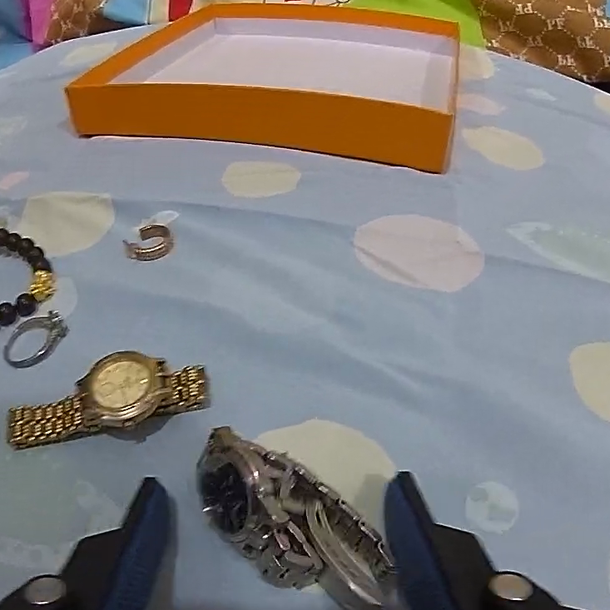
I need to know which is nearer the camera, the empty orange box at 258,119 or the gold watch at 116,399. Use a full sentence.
Measured from the camera, the closer of the empty orange box at 258,119 and the gold watch at 116,399 is the gold watch.
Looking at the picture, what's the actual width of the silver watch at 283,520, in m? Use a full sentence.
The real width of the silver watch at 283,520 is roughly 0.026 m.
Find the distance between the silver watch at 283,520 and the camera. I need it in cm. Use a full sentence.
The distance from the camera to the silver watch at 283,520 is 10.9 cm.
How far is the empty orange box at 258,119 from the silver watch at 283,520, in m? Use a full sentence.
A straight line from the empty orange box at 258,119 to the silver watch at 283,520 would be 0.193 m long.
